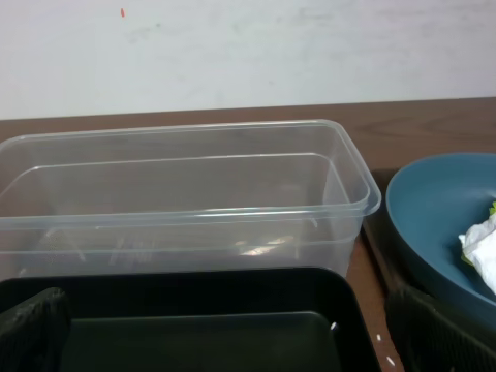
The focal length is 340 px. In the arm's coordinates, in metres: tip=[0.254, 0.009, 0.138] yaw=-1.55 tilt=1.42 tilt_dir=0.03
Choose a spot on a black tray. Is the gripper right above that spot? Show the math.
Black tray: pixel (253, 319)
Going straight down, the gripper lands: below the picture
Error right in the picture ≈ 0.012 m
Error up in the picture ≈ 0.094 m
Picture right, in the arm's axes = (cos(yaw), sin(yaw)) = (cos(-1.55), sin(-1.55)) = (0.021, -1.000)
Picture up, in the arm's axes = (-sin(yaw), cos(yaw)) = (1.000, 0.021)
Move = error right × picture right + error up × picture up = 0.012 × (0.021, -1.000) + 0.094 × (1.000, 0.021) = (0.094, -0.010) m
New position = tip + move = (0.254, 0.009) + (0.094, -0.010) = (0.348, -0.001) m
Distance to move = √(0.094² + (-0.010)²) = 0.095 m
Lined up (within 0.02 m)? 0.095 ≥ 0.02, so no
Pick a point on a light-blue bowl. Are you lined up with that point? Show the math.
Light-blue bowl: pixel (446, 187)
Going straight down, the gripper lands: below the picture
Error right in the picture ≈ 0.216 m
Error up in the picture ≈ 0.219 m
Picture right, in the arm's axes = (cos(yaw), sin(yaw)) = (cos(-1.55), sin(-1.55)) = (0.021, -1.000)
Picture up, in the arm's axes = (-sin(yaw), cos(yaw)) = (1.000, 0.021)
Move = error right × picture right + error up × picture up = 0.216 × (0.021, -1.000) + 0.219 × (1.000, 0.021) = (0.224, -0.211) m
New position = tip + move = (0.254, 0.009) + (0.224, -0.211) = (0.478, -0.202) m
Distance to move = √(0.224² + (-0.211)²) = 0.308 m
Lined up (within 0.02 m)? 0.308 ≥ 0.02, so no
